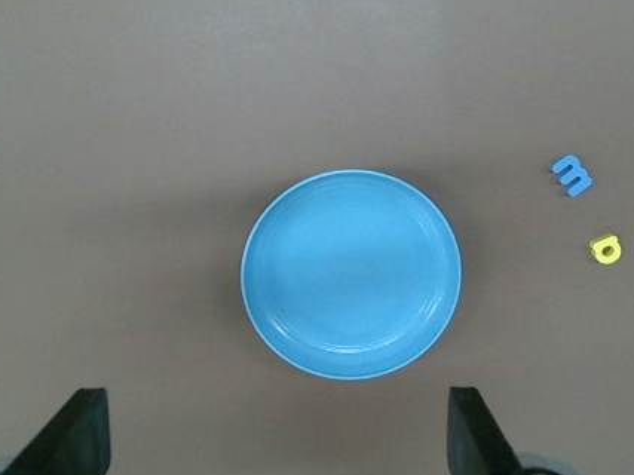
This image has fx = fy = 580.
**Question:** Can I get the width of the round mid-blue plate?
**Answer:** 0.195 m.

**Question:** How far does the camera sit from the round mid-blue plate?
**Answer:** 0.532 m.

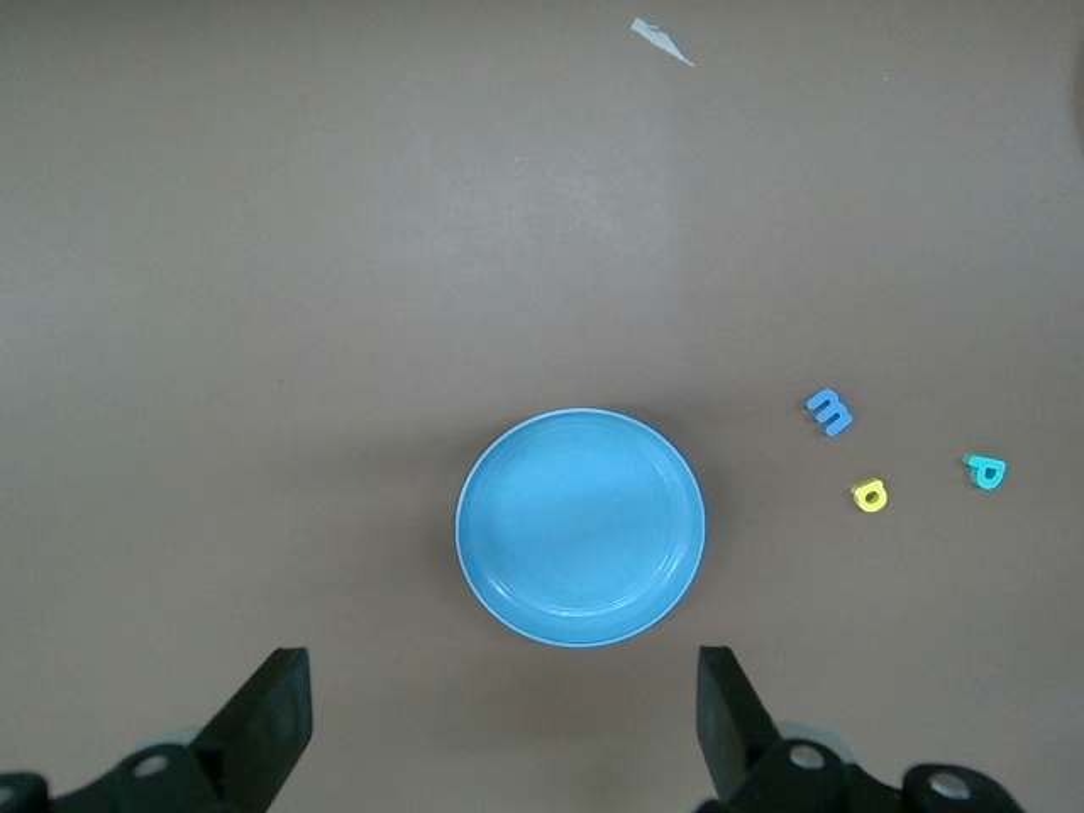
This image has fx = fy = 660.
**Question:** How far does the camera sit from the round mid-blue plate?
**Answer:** 0.534 m.

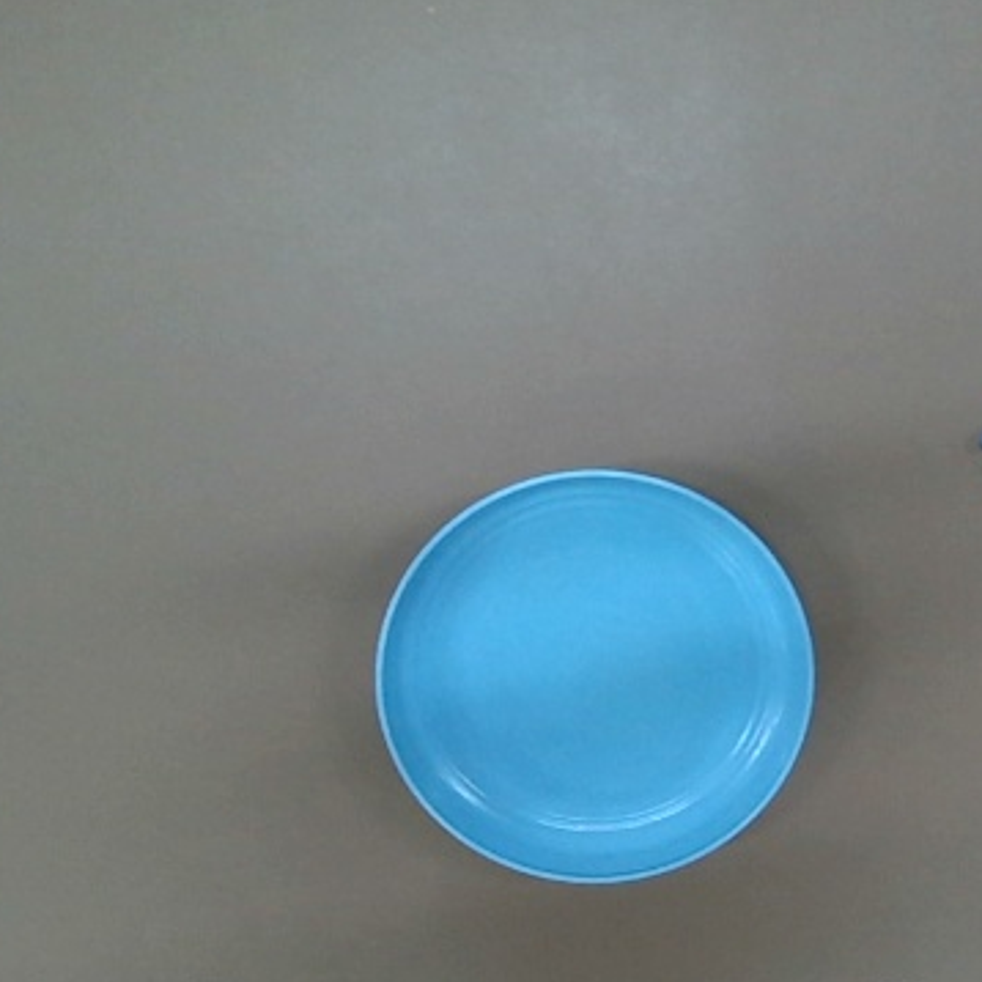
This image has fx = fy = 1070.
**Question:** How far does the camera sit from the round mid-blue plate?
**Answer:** 0.495 m.

